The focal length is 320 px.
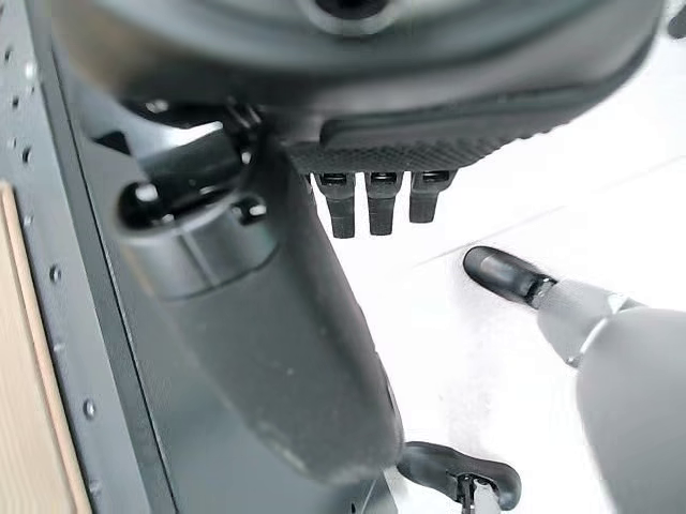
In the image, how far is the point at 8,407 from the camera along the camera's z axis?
0.668 feet

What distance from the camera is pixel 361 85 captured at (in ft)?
0.17

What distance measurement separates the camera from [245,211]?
5.5cm

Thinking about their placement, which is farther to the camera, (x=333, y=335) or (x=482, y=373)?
(x=482, y=373)

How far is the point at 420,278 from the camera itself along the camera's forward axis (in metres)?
0.59

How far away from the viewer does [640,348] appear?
20.3 centimetres

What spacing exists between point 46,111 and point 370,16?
316 mm

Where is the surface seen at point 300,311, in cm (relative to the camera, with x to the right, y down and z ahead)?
(-0.8, 0.9, 6.6)

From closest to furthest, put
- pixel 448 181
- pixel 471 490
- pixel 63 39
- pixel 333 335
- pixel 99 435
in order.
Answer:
pixel 63 39, pixel 333 335, pixel 448 181, pixel 99 435, pixel 471 490

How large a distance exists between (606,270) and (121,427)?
0.64 metres

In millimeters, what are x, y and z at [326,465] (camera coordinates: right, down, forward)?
(-4, 52, 85)

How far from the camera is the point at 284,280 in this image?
62 mm

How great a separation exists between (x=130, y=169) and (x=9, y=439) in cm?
20.1

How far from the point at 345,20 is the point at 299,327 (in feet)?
0.17

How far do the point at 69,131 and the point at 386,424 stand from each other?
0.32 m

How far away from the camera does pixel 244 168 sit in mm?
56

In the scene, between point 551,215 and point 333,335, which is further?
point 551,215

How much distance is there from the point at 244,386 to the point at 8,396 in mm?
247

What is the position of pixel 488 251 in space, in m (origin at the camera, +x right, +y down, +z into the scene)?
(0.247, -0.025, 0.550)

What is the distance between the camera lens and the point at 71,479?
0.20 m

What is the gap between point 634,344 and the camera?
0.21 metres

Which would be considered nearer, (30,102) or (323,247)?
(323,247)

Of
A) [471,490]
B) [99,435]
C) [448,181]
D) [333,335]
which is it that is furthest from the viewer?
[471,490]
